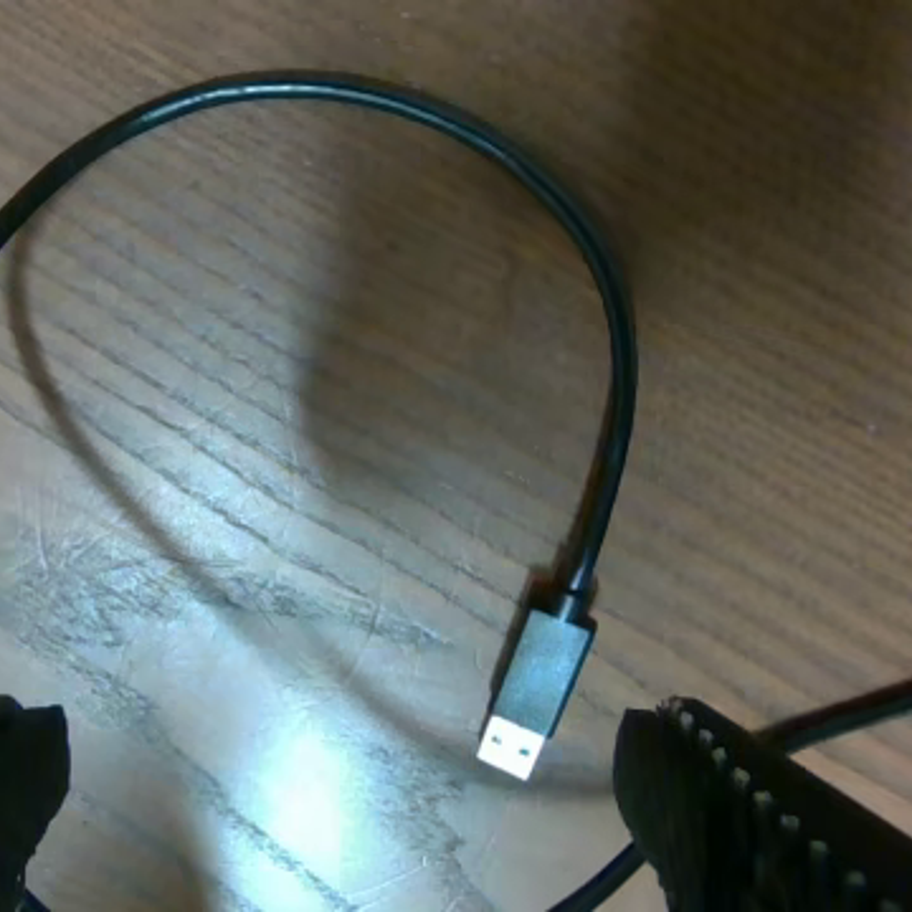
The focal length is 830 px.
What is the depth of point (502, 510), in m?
0.171
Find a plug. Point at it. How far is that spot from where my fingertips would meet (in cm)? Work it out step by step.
Where the fingertips would meet: at (336, 748), depth ≈ 9.5 cm
Plug: at (556, 642), depth ≈ 17.2 cm
Forward = object depth − fingertip depth = 17.2 − 9.5 = 7.7 cm
Right of the fingertips ≈ 4.5 cm
Down from the fingertips ≈ 0.5 cm
Distance = √(forward² + right² + down²) = √(7.7² + 4.5² + 0.5²) = 8.9 cm
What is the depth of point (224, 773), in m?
0.190
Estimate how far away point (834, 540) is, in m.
0.167
